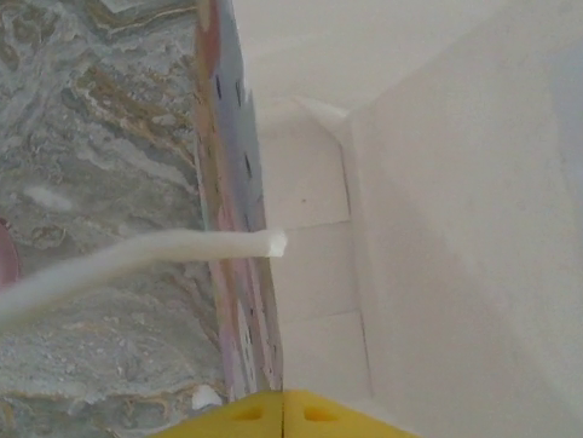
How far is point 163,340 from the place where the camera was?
0.336 m

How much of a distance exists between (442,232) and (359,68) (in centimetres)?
9.5

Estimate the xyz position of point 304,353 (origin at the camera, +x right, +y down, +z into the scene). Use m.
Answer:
(0.009, 0.099, 0.344)

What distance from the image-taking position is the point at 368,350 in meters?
0.345

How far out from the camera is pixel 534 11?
6.84 inches

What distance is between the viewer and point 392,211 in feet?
0.960

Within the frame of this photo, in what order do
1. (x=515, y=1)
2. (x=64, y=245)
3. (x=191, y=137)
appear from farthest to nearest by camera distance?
(x=191, y=137)
(x=64, y=245)
(x=515, y=1)

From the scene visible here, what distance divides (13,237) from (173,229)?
0.107 m

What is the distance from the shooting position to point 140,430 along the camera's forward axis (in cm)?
32.9

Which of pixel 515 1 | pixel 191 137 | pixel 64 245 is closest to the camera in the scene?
pixel 515 1

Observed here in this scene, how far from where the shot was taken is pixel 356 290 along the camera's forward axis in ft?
1.146

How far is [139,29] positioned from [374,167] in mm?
196

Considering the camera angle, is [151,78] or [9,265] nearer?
[9,265]

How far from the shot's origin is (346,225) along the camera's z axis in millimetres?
351

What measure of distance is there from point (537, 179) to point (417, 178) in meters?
0.083

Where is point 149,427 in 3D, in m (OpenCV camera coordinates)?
(-0.102, 0.150, 0.330)

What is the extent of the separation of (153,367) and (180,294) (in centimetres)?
5.5

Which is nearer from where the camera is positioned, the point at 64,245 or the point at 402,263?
the point at 402,263

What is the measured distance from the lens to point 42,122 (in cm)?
32.4

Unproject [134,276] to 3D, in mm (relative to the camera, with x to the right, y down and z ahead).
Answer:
(-112, 41, 333)

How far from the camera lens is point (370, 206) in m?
0.320

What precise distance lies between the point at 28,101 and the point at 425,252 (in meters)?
0.280

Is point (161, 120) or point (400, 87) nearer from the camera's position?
point (400, 87)
